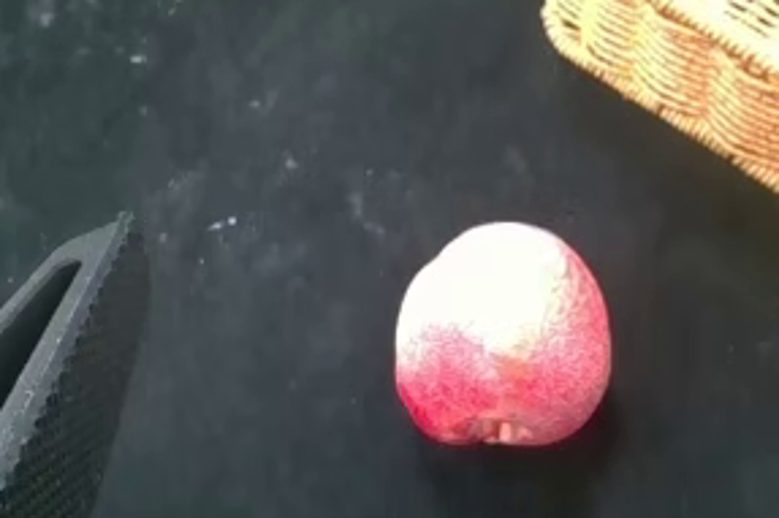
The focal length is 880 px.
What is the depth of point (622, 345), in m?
0.311
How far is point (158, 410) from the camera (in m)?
0.331
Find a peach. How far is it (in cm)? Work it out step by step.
Pixel: (500, 326)
Edges: (503, 223), (503, 443)
Span in the image = 443 - 223 = 220 px
Actual span ≈ 6.8 cm
Distance from the camera = focal length * actual span / span in the image = 880 * 6.8 / 220 = 27.2 cm
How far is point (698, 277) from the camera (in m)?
0.314
